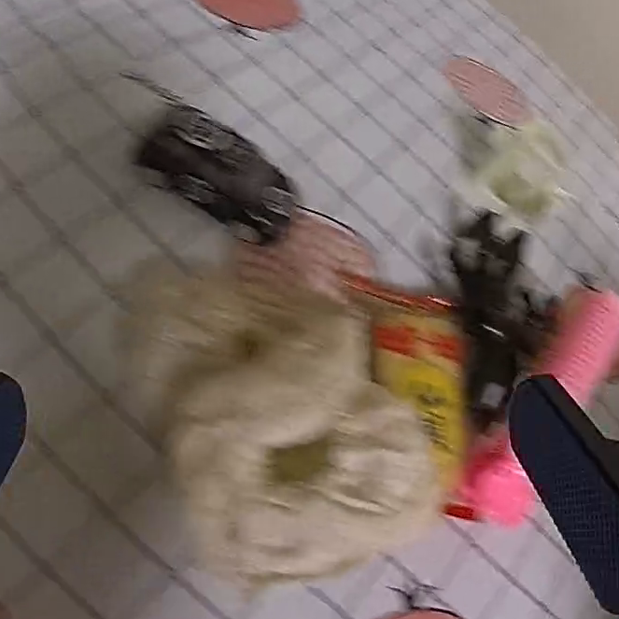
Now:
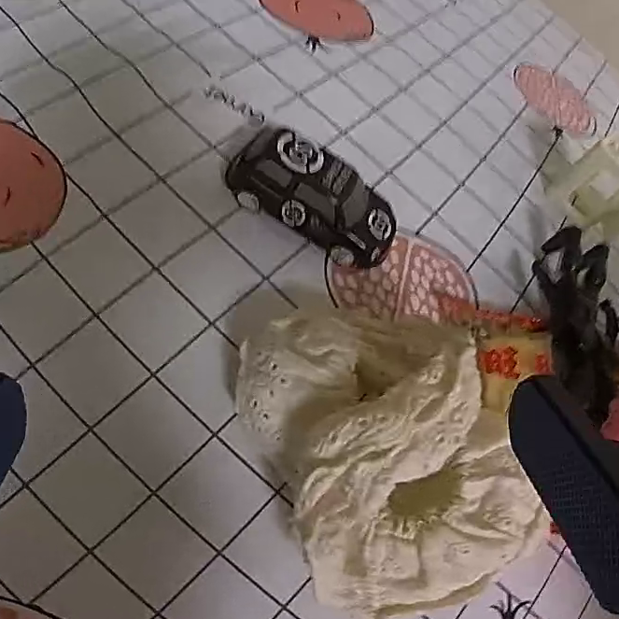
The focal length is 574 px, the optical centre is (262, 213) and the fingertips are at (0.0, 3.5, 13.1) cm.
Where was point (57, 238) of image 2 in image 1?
out of view
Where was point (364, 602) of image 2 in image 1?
[240, 568]
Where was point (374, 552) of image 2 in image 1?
[250, 517]
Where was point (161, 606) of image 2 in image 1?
[49, 560]
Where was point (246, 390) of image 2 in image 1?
[132, 352]
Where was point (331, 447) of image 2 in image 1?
[204, 407]
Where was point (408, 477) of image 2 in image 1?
[276, 441]
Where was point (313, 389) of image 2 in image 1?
[196, 353]
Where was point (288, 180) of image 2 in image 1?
[192, 158]
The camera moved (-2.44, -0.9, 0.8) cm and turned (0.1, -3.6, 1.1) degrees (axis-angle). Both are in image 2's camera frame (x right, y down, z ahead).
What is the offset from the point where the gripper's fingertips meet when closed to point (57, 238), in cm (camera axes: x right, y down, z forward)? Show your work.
Match in image 1: out of view, so can't triangulate
Depth by eye ≈ 20.4 cm
Right of the camera ≈ -7.6 cm
Down from the camera ≈ 0.9 cm
Offset = (right, down, depth) - fingertips = (-7.6, 0.9, 20.4) - (0.0, 3.5, 13.1) = (-7.6, -2.6, 7.3) cm
Would closing now pinch that exact spot? no
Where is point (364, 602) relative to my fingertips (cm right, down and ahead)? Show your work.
Match in image 1: (240, 568)
Lens distortion: too large to triangulate
Depth by eye ≈ 13.8 cm
Right of the camera ≈ 3.0 cm
Down from the camera ≈ 11.4 cm
Offset = (right, down, depth) - fingertips = (3.0, 11.4, 13.8) - (0.0, 3.5, 13.1) = (3.0, 7.9, 0.7) cm
Would closing now pinch that exact spot? no
